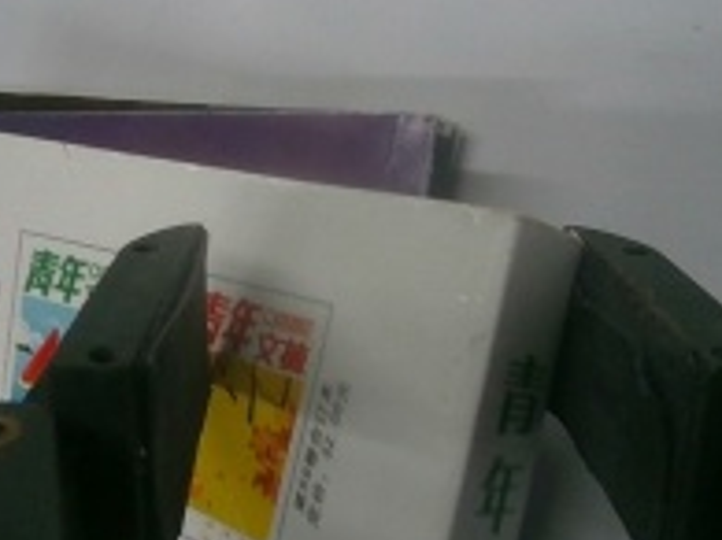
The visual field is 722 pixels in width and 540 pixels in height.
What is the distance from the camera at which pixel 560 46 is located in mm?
127

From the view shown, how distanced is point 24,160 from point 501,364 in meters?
0.083

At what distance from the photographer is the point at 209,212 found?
105 millimetres

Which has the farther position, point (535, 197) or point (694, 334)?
point (535, 197)

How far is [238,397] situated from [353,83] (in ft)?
0.236

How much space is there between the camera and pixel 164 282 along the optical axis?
0.081 m

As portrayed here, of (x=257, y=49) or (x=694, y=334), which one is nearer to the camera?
(x=694, y=334)

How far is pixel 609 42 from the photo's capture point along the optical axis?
12.3 centimetres

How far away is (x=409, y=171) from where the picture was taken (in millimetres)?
129

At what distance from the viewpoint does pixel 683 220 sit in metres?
0.114

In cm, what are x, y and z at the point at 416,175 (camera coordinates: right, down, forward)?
(0.9, -1.5, 12.9)

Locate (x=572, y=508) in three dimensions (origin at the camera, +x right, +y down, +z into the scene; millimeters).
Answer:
(30, 34, 118)

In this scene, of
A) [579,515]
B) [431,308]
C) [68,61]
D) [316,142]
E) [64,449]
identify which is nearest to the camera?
[64,449]

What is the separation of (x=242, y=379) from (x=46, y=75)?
0.464ft

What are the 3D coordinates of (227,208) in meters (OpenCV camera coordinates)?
(-0.017, -0.008, 0.103)

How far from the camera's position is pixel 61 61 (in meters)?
0.202

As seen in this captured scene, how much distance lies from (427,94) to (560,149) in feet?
0.088

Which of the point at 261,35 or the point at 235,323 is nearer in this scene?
the point at 235,323

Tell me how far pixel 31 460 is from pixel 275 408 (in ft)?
0.128

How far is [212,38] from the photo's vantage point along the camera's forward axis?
0.563 ft

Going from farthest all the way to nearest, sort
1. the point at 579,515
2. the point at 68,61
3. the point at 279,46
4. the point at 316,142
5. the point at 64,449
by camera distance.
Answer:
1. the point at 68,61
2. the point at 279,46
3. the point at 316,142
4. the point at 579,515
5. the point at 64,449

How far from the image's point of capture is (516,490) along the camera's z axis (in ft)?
0.307
